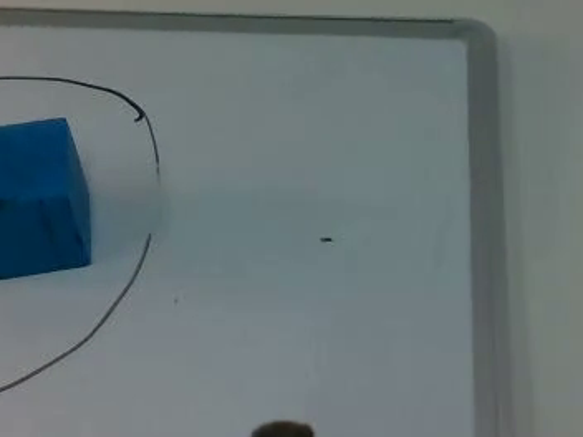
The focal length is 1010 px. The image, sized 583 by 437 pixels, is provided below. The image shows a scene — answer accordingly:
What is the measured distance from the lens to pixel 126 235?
49.0 cm

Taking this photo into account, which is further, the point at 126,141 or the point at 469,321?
the point at 126,141

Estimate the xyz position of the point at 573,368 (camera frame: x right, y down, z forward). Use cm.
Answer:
(12.1, 6.5, 42.8)

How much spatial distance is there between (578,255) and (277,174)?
0.154 meters

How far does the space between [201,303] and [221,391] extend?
48 millimetres

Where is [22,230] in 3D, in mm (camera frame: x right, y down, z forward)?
(-117, 5, 451)

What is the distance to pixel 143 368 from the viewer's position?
1.443 feet

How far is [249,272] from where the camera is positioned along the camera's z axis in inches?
18.53

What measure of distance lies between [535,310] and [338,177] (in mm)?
121

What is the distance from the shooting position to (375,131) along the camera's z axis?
0.527 meters

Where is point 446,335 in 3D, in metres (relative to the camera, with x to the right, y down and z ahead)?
(0.068, 0.052, 0.440)

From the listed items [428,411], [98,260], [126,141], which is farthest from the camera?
[126,141]

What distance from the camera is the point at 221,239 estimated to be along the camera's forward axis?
1.590 feet

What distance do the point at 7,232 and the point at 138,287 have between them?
0.062 m

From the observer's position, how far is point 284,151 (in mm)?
521

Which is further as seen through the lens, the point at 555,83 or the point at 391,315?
the point at 555,83

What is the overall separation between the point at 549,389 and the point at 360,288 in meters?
0.095

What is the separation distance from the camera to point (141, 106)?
0.549 meters

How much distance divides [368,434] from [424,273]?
88 millimetres

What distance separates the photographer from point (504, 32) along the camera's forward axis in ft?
1.907

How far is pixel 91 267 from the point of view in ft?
1.568

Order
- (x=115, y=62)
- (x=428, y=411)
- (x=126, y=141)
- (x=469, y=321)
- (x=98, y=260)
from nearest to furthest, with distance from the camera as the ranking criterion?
(x=428, y=411), (x=469, y=321), (x=98, y=260), (x=126, y=141), (x=115, y=62)

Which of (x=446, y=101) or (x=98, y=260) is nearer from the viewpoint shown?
(x=98, y=260)
